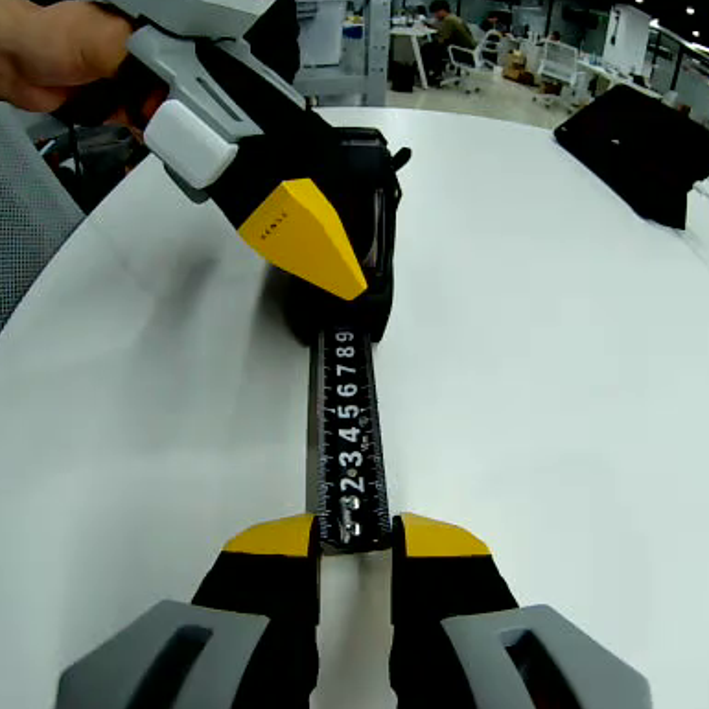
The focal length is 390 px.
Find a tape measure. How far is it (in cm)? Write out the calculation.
Pixel: (350, 470)
Edges: (317, 441), (380, 438)
Span in the image = sqrt((380 - 317)**2 + (441 - 438)**2) = 63 px
True span ~ 2.1 cm
Depth = focal length * true span / span in the image = 390 * 2.1 / 63 = 13.0 cm
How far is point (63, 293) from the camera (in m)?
0.206
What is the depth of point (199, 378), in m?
0.168
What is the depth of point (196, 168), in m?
0.112
